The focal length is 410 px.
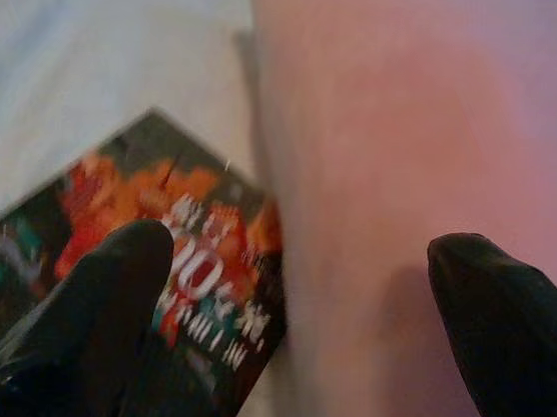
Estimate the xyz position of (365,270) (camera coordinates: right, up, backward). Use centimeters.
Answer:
(2.4, -1.7, -11.5)

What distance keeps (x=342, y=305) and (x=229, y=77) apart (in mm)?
223

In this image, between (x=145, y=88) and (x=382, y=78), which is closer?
(x=382, y=78)

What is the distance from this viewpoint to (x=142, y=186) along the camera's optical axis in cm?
22.2

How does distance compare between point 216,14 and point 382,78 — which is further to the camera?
point 216,14

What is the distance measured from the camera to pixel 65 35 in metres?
0.267

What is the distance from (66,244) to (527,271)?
0.186 metres

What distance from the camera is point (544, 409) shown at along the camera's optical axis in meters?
0.065

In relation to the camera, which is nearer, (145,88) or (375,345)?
(375,345)

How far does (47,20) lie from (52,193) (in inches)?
5.52

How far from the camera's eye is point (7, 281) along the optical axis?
0.175 metres

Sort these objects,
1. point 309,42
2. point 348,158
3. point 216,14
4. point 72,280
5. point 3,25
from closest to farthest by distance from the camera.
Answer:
point 72,280 < point 348,158 < point 309,42 < point 3,25 < point 216,14

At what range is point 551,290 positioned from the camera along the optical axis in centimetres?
7.2

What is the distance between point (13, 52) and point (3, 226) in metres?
0.124

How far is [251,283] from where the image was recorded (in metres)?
0.222

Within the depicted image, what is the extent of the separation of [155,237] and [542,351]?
0.077 metres

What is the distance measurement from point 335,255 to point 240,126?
16.7 cm

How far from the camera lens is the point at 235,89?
0.291m

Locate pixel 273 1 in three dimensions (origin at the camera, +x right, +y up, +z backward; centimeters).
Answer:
(-0.3, 11.7, -23.0)

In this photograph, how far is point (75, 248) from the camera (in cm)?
19.2

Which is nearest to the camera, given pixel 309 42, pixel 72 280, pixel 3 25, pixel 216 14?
pixel 72 280

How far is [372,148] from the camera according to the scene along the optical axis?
13.9cm

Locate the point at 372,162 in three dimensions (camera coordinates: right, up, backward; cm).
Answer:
(3.1, 1.5, -13.6)
